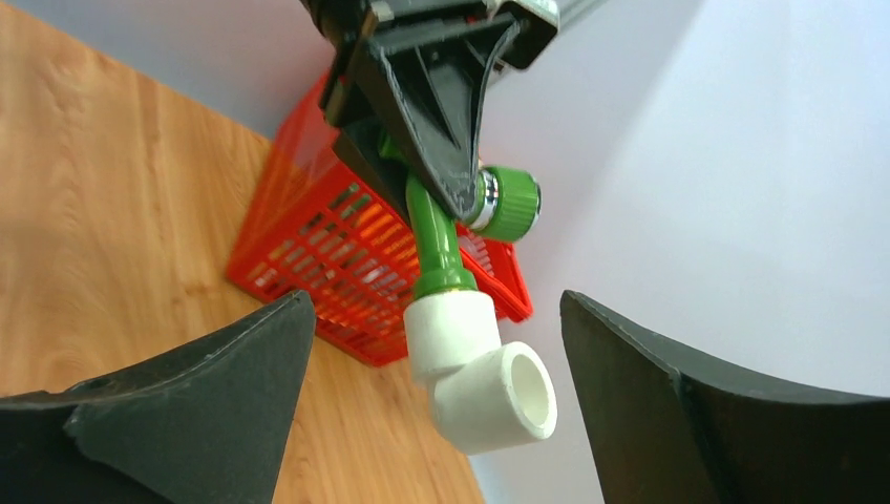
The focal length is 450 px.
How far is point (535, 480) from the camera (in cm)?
68.8
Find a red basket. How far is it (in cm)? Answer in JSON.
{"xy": [325, 240], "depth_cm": 46.3}
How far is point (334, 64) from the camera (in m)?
0.208
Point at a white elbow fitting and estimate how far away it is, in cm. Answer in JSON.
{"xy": [483, 377], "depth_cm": 14.8}
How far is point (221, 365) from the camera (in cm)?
8.9
